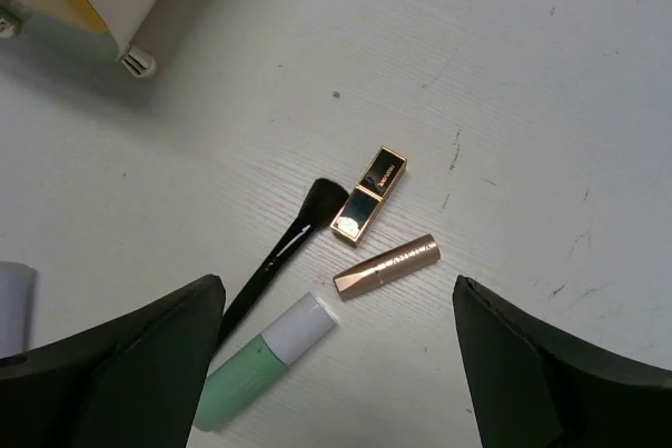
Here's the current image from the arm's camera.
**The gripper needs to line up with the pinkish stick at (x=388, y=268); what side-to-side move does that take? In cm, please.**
Right 2.9 centimetres

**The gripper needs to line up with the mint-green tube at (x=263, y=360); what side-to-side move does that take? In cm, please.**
Left 5.8 centimetres

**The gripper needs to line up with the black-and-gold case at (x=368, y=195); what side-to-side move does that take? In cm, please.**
Right 1.4 centimetres

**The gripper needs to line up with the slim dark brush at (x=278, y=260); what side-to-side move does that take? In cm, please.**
Left 5.3 centimetres

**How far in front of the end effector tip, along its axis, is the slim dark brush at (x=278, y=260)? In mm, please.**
Around 113 millimetres

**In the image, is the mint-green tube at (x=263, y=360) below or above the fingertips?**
Below

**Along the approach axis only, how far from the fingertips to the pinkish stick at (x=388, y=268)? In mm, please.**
Around 102 millimetres

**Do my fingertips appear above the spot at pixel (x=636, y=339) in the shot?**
Yes

